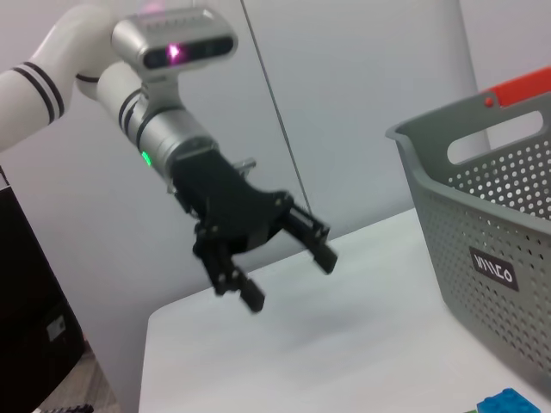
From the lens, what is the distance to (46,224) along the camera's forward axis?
0.77m

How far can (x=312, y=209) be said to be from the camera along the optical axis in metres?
0.84

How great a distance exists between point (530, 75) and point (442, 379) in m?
0.32

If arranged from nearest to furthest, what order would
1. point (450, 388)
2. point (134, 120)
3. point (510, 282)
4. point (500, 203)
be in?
point (510, 282), point (450, 388), point (134, 120), point (500, 203)

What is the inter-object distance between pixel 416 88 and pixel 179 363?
54.3cm

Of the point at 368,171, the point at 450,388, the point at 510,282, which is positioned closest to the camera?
the point at 510,282

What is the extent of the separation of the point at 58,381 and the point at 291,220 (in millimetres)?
672

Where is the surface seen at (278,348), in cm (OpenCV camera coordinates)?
(-0.3, 15.4, 57.4)

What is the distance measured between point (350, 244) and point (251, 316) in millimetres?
203

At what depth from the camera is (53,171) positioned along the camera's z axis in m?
0.75

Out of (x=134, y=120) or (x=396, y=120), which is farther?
(x=396, y=120)

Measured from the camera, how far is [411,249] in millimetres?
700

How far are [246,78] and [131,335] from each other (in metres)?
0.44

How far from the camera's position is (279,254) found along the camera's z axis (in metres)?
0.84

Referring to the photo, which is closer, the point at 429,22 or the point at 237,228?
the point at 237,228

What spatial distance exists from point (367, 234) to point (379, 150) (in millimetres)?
141

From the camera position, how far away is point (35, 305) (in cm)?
89.0

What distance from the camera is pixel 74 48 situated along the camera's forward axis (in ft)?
1.63

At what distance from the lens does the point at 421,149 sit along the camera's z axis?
21.15 inches

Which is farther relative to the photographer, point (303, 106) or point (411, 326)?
point (303, 106)

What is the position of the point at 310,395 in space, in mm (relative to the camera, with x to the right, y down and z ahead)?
(27, 171, 478)

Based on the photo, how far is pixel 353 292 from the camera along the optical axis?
2.100 ft

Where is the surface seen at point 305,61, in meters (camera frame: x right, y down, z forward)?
(0.036, -0.219, 0.782)
